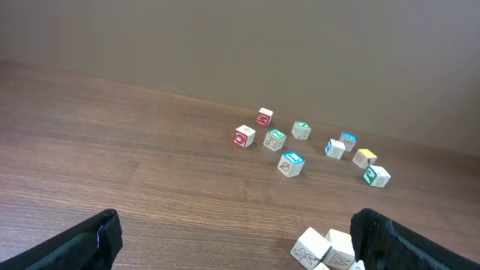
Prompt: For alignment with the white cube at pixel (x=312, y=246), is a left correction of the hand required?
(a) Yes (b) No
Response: b

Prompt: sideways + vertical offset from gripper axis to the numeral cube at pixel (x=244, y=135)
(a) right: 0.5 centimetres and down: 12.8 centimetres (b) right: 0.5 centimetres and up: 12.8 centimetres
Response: a

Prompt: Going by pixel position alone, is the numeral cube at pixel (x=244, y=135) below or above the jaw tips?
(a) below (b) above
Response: b

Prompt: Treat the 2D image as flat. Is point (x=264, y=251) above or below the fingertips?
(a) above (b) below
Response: b

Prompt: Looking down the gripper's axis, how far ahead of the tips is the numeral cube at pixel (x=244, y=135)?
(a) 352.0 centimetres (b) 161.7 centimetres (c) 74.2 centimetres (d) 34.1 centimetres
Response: d

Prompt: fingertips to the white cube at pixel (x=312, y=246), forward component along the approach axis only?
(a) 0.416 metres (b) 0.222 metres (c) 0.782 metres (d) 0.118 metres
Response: d

